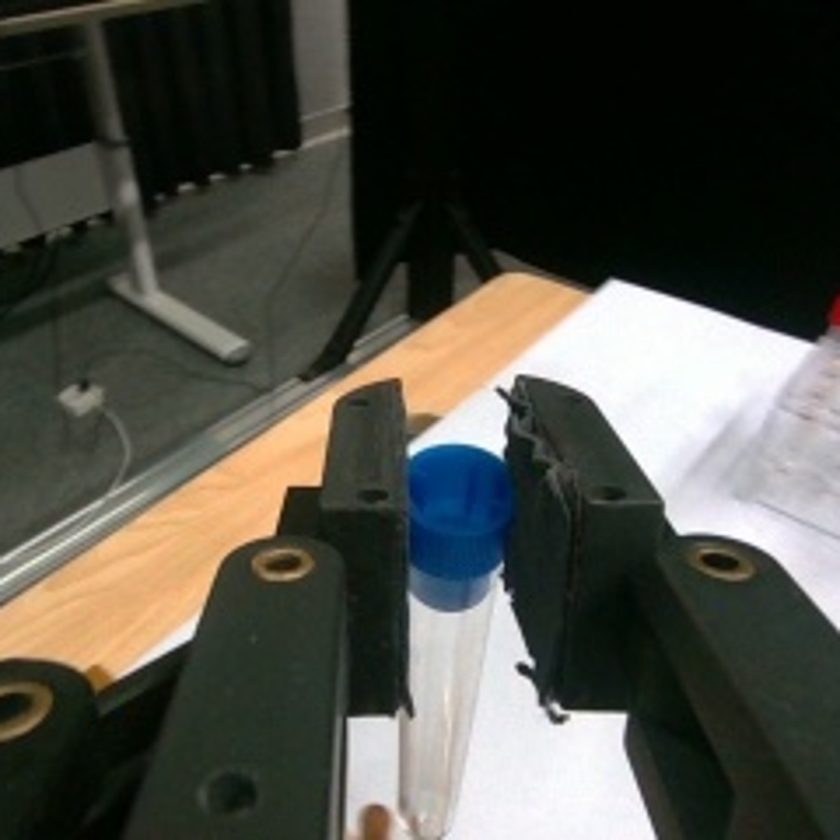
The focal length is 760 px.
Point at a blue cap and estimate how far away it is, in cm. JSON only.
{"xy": [460, 474], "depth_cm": 9.7}
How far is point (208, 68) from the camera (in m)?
2.243
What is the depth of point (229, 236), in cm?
216.1
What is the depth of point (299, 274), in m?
1.985
